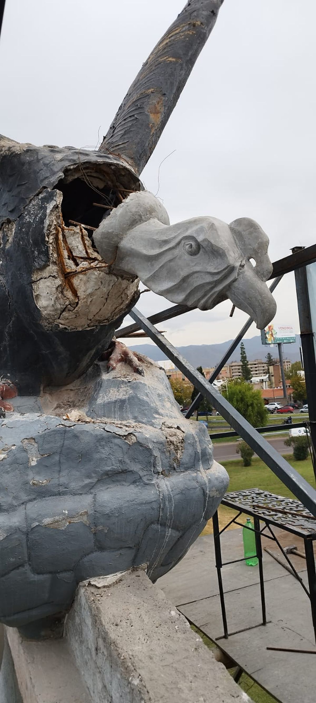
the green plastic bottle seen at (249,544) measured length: 0.33 m
